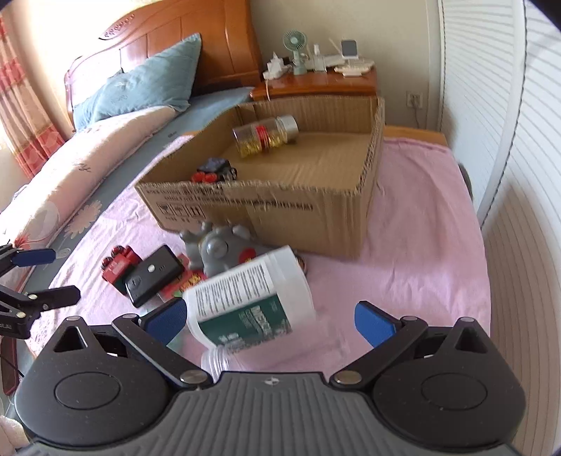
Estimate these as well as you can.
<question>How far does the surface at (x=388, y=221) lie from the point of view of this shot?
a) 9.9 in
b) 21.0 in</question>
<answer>a) 9.9 in</answer>
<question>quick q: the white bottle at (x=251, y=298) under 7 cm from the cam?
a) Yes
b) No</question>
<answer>b) No</answer>
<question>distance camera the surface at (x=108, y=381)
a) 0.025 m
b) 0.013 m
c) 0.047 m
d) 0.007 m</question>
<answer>c) 0.047 m</answer>
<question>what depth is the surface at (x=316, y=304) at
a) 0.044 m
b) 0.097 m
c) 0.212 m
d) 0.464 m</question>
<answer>c) 0.212 m</answer>
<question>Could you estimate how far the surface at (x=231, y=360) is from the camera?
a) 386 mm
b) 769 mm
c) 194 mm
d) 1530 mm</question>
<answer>c) 194 mm</answer>
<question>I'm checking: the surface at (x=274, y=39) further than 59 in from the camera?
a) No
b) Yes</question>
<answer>a) No</answer>
